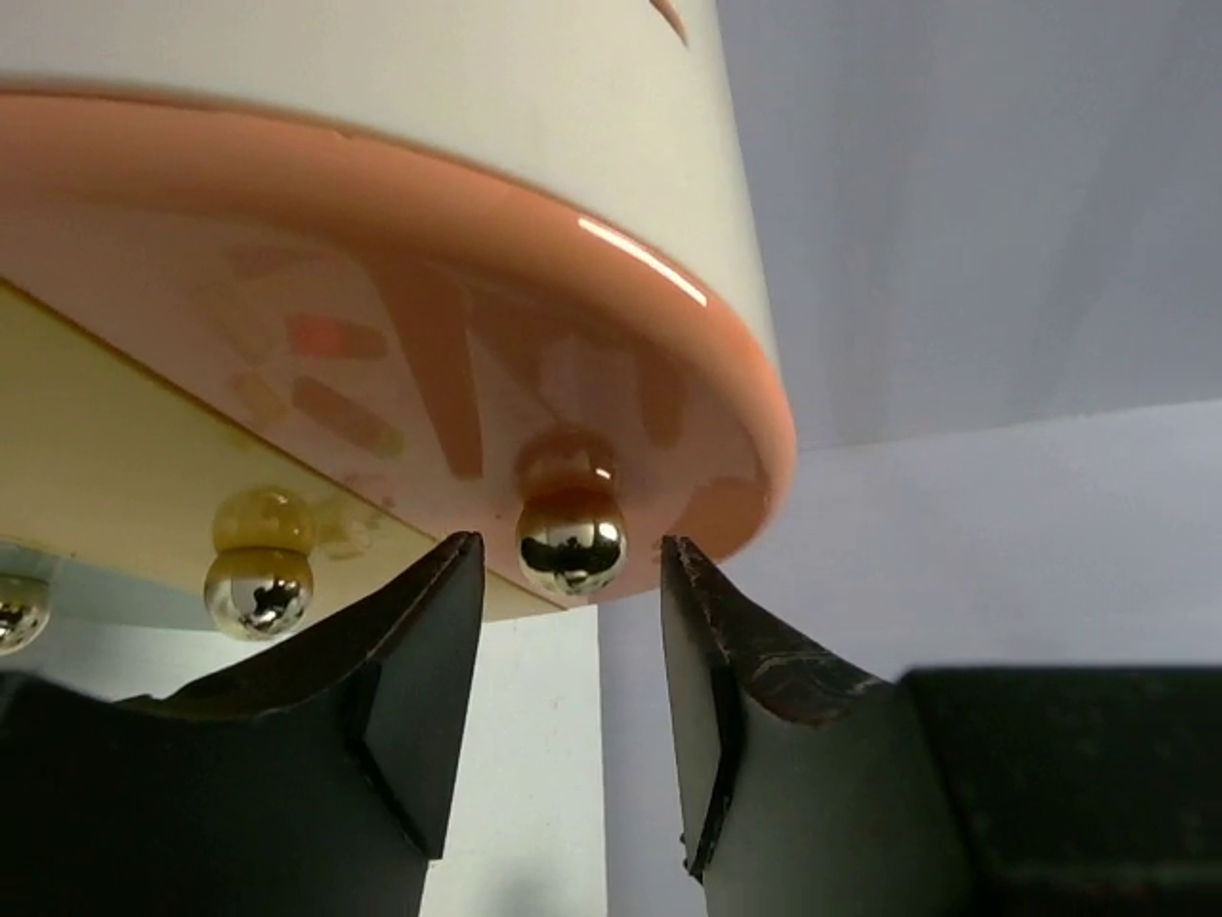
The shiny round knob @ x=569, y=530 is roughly 2.1 cm across.
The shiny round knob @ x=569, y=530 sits 14.7 cm from the camera.
